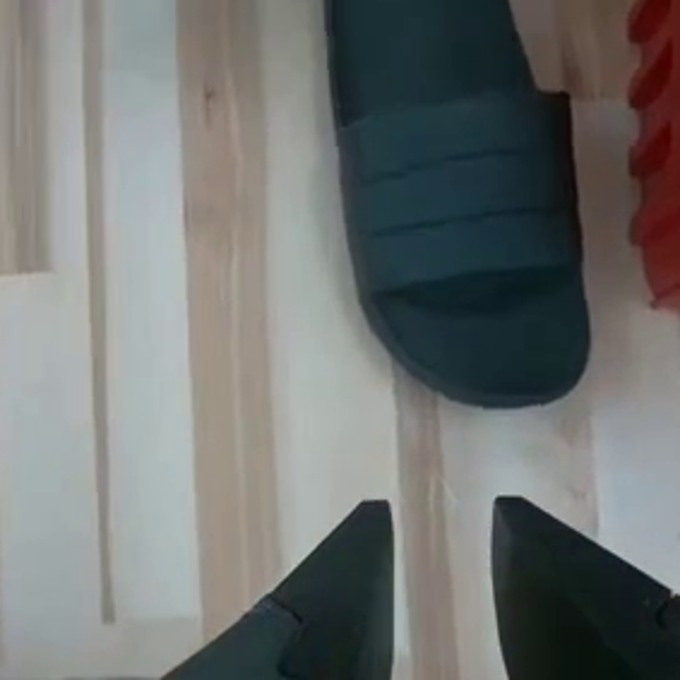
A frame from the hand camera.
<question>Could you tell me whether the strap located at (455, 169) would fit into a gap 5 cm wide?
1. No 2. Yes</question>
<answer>1. No</answer>
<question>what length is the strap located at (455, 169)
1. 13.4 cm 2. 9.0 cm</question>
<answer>2. 9.0 cm</answer>
